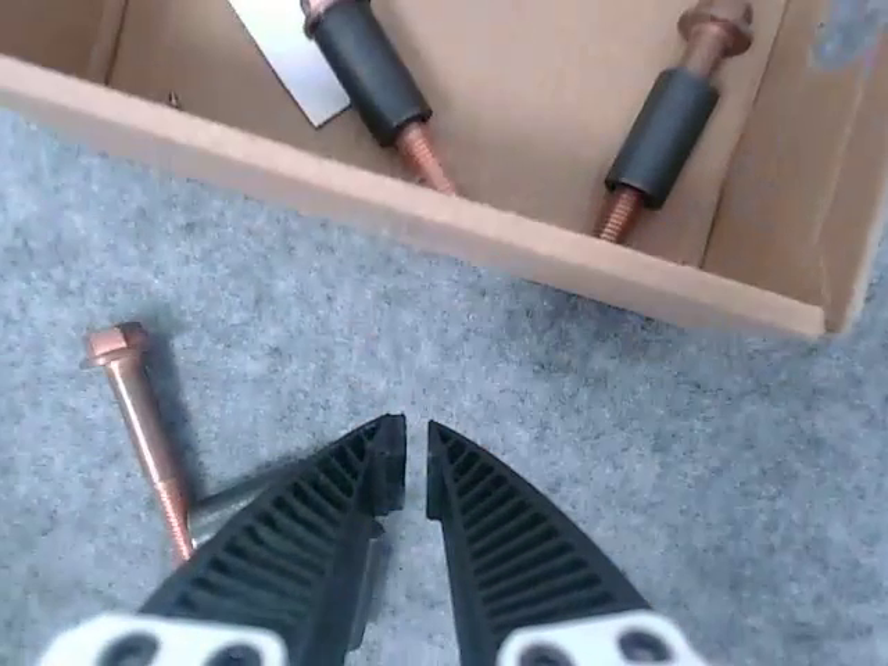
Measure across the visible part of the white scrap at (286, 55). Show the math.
Real size ≈ 1.4 cm
Endpoints: (271, 65), (310, 40)
Size in pixels = √((310 − 271)² + (65 − 40)²) = 46 px
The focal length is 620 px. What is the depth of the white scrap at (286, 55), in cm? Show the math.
Distance from the camera = focal length × real size / size in pixels = 620 × 1.4 / 46 = 18.9 cm
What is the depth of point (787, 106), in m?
0.168
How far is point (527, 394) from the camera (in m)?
0.189
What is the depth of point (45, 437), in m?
0.185
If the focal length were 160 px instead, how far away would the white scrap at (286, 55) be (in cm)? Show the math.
Distance from the camera = focal length × real size / size in pixels = 160 × 1.4 / 46 = 4.9 cm
